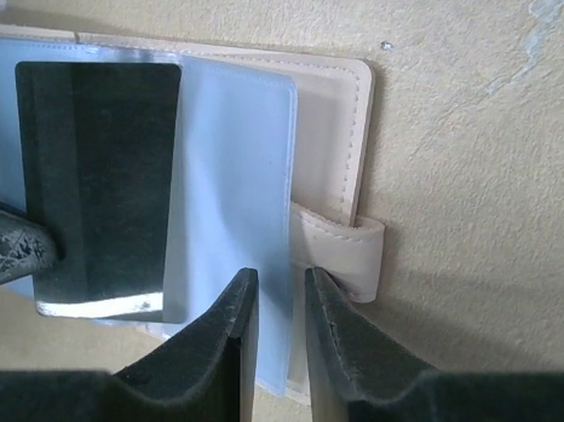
Question: Along the tool's pointing axis, how far past the tip is the black card located at 97,108?
Answer: 47 millimeters

Question: Is the black card located at 97,108 left or right of the robot hand?
Answer: left

